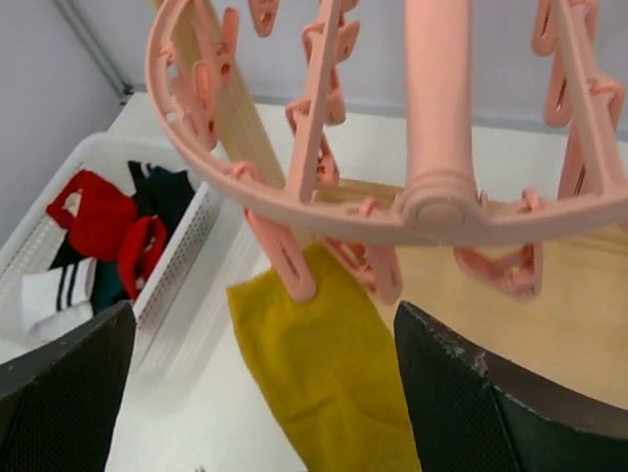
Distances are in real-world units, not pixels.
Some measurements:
(1) Quick check: how far is the point at (56, 444) from the point at (419, 352)?
Solution: 8.1 centimeters.
(2) Give a pixel on any sock, and its distance along the optical axis in cm. It may not be in the frame, in which case answer "can't see it".
Solution: (335, 381), 26.8 centimeters
(3) Is the point at (237, 169) less than 14 centimeters out from the lens? Reply YES or NO.
Solution: NO.
